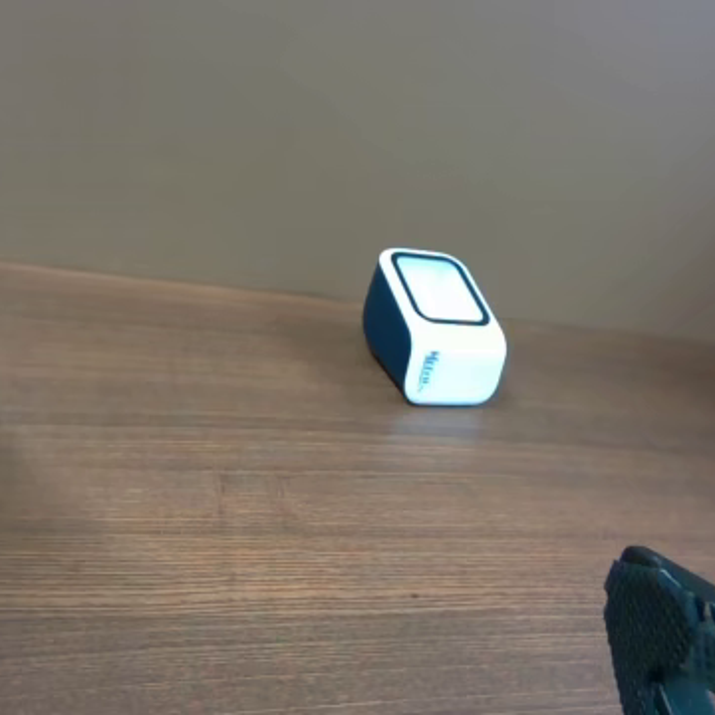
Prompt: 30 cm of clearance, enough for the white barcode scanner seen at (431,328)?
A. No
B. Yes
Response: B

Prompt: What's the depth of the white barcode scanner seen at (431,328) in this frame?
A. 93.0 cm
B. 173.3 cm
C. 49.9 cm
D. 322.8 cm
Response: C

